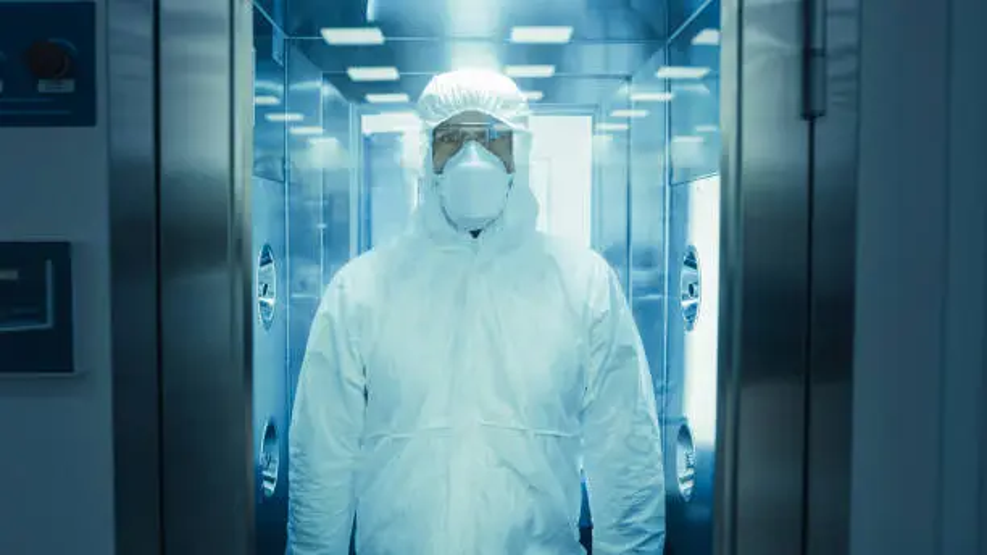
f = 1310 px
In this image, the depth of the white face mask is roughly 228 centimeters.
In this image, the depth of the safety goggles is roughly 234 centimeters.
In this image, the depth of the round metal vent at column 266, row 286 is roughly 231 centimeters.
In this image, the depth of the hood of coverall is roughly 234 centimeters.
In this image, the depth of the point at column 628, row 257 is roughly 263 centimeters.
